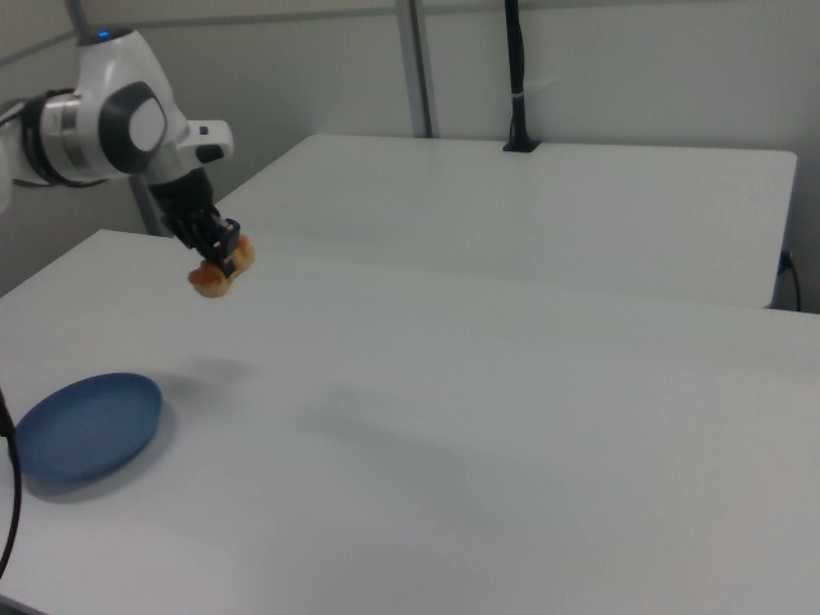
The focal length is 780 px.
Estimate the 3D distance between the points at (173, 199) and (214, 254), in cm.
11.1
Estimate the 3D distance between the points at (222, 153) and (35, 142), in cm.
21.7
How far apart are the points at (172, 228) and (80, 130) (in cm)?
27.6
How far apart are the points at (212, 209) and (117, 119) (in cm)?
21.7
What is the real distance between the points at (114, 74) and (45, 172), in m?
0.133
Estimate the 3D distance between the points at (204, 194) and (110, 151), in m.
0.189
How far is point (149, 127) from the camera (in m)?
0.871
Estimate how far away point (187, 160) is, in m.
0.967
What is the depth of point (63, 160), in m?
0.849
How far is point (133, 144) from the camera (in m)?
0.848
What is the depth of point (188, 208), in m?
1.009
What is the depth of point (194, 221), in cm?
104.3
